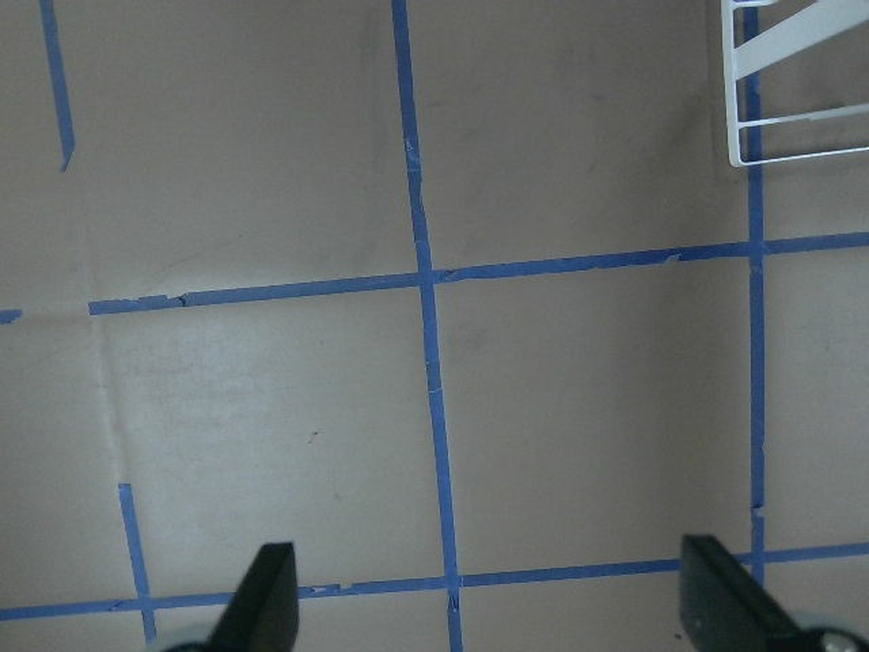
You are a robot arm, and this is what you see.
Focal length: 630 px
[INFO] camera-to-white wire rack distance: 31.6cm
